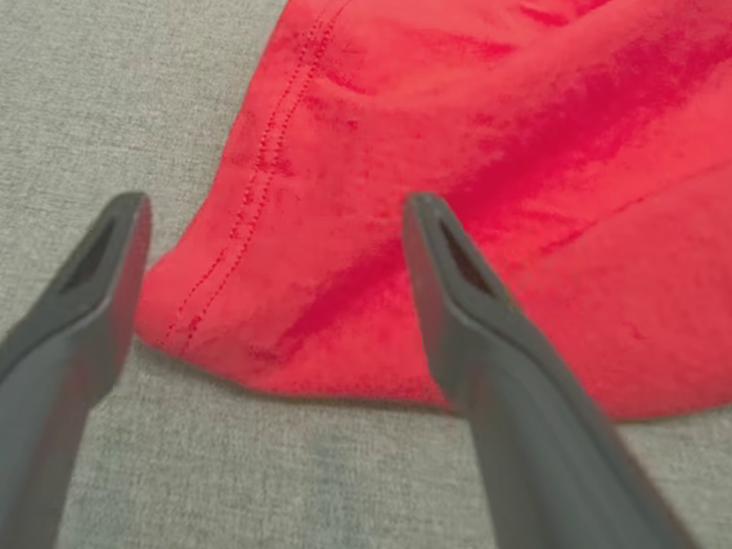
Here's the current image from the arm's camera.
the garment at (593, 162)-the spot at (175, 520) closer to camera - The spot at (175, 520)
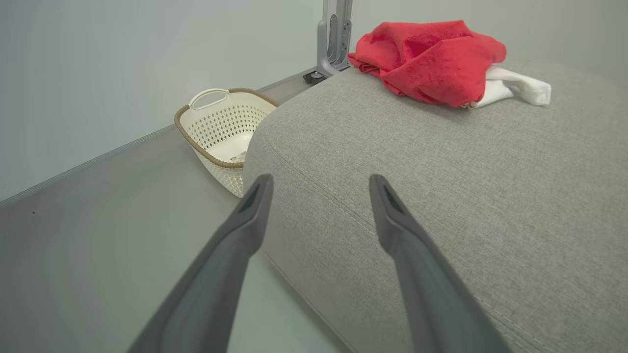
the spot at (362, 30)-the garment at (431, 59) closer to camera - The garment at (431, 59)
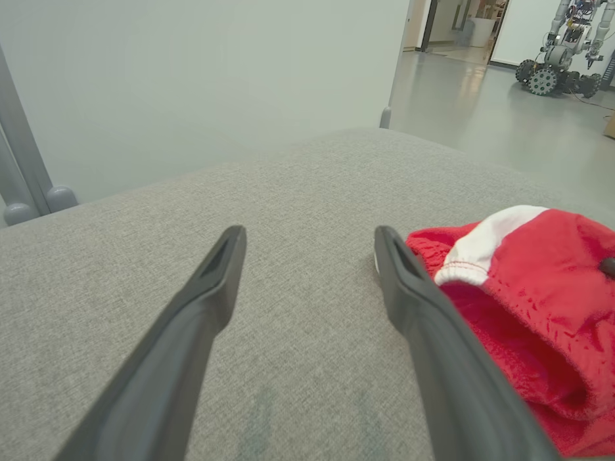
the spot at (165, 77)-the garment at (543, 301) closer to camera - The garment at (543, 301)
